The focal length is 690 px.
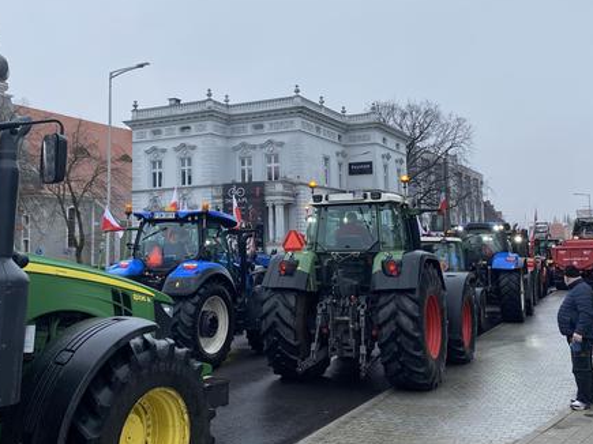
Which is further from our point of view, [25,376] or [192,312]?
[192,312]

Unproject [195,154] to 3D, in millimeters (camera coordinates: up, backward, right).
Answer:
(5971, -60647, -8924)

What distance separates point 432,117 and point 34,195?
1515 inches

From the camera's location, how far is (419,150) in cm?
5900

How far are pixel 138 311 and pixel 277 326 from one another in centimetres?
367

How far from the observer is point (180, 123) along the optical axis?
61.1 m

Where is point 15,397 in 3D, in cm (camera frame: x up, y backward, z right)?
(-91, -361, -147)

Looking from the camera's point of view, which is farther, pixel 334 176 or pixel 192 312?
pixel 334 176

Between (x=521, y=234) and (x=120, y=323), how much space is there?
1949 cm

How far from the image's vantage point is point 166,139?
61496mm

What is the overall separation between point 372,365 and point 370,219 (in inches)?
95.4

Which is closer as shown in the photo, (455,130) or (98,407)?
(98,407)

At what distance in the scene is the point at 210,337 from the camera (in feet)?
35.1

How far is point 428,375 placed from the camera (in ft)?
28.2

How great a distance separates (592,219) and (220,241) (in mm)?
26985

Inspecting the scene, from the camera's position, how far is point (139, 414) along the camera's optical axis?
4.49 m

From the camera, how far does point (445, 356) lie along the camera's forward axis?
9528 millimetres

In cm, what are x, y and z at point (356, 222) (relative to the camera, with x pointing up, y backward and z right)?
(0, -983, 84)

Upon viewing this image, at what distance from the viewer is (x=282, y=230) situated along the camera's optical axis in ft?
193

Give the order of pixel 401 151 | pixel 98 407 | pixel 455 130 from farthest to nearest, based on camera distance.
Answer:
1. pixel 401 151
2. pixel 455 130
3. pixel 98 407

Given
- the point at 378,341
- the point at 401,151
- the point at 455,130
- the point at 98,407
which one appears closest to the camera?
the point at 98,407

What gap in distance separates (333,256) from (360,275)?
0.46 meters

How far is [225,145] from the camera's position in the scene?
6260cm
